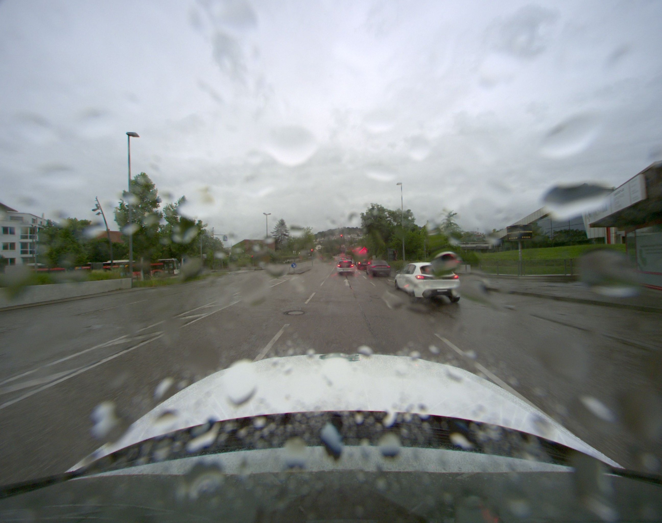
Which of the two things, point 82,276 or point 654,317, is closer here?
point 654,317

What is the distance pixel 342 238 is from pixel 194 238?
38635 mm

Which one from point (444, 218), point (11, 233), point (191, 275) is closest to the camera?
point (191, 275)

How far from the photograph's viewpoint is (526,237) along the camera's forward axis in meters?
16.5

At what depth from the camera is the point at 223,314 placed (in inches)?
288

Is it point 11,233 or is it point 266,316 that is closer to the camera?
point 266,316

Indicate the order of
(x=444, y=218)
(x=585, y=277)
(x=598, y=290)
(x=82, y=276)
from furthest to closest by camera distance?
(x=444, y=218) > (x=585, y=277) > (x=82, y=276) > (x=598, y=290)

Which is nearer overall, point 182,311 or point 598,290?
point 182,311

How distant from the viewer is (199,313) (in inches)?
294

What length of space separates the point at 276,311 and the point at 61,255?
4043 centimetres

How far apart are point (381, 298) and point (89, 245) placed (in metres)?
61.3

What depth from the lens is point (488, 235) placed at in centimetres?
7799

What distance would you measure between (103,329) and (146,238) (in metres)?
14.2

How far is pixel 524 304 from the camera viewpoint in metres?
7.98

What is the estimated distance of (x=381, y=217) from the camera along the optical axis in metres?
39.2

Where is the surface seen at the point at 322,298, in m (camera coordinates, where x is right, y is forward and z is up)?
(-0.55, 10.08, -1.54)

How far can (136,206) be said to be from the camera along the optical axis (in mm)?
16771

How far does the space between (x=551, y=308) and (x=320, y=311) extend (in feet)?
22.0

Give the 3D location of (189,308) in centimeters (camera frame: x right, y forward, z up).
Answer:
(-495, 841, -161)

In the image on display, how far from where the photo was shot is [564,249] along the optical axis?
4815cm

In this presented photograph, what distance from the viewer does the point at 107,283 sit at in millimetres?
13533

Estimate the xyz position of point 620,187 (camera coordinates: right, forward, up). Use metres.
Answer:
(10.31, 8.96, 2.58)

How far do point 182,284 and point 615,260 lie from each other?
29.9 m
